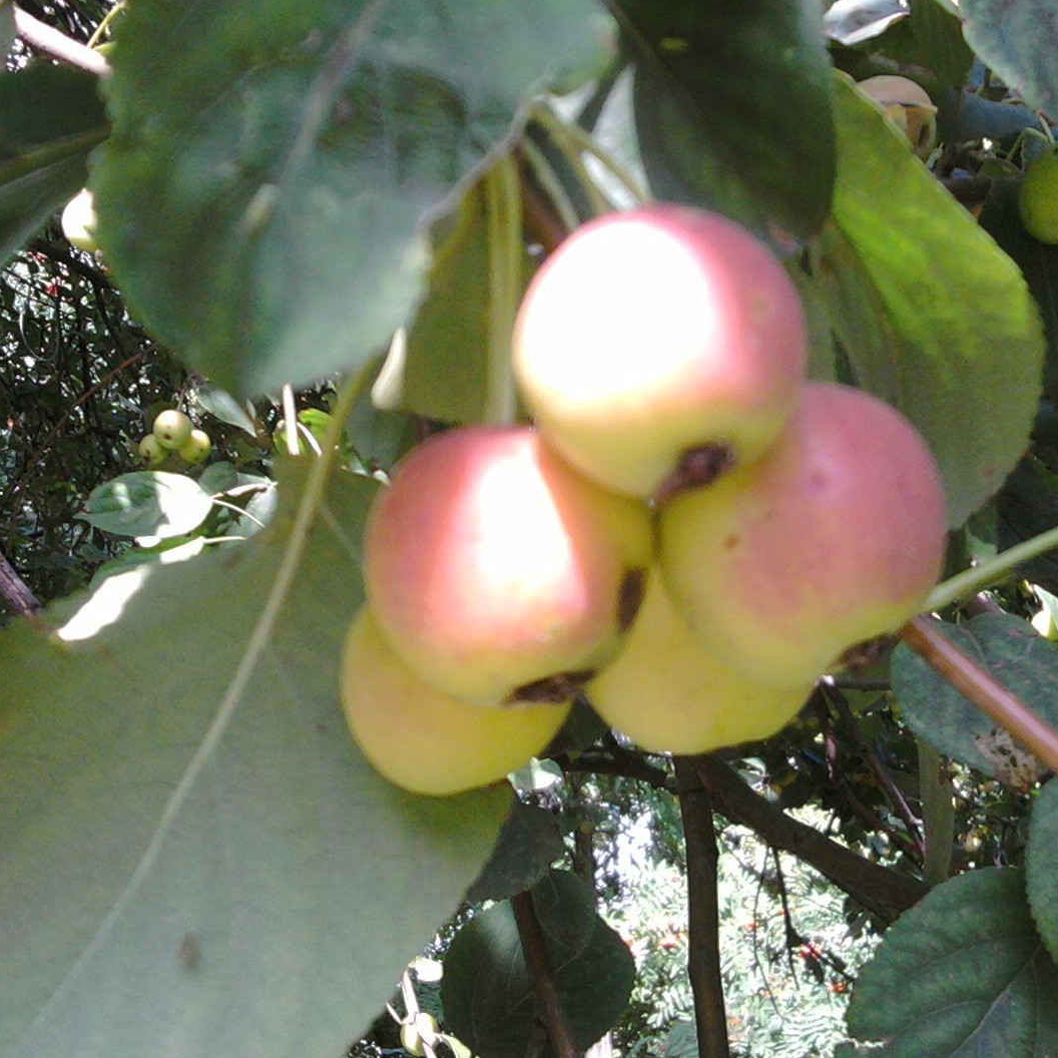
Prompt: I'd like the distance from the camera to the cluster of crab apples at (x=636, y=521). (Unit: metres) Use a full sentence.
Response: Relative to the camera, the cluster of crab apples at (x=636, y=521) sits at a depth of 0.175 metres.

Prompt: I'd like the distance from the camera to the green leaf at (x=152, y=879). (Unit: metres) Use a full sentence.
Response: Relative to the camera, the green leaf at (x=152, y=879) sits at a depth of 0.195 metres.

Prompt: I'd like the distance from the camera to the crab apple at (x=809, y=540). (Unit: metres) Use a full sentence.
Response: Relative to the camera, the crab apple at (x=809, y=540) sits at a depth of 0.167 metres.

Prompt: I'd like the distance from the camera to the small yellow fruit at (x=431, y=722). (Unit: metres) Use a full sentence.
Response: Relative to the camera, the small yellow fruit at (x=431, y=722) sits at a depth of 0.179 metres.

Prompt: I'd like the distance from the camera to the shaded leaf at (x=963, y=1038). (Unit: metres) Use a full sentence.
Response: Relative to the camera, the shaded leaf at (x=963, y=1038) sits at a depth of 0.329 metres.

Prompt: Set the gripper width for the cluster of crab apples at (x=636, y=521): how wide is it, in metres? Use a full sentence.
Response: The breadth of the cluster of crab apples at (x=636, y=521) is about 0.046 metres.

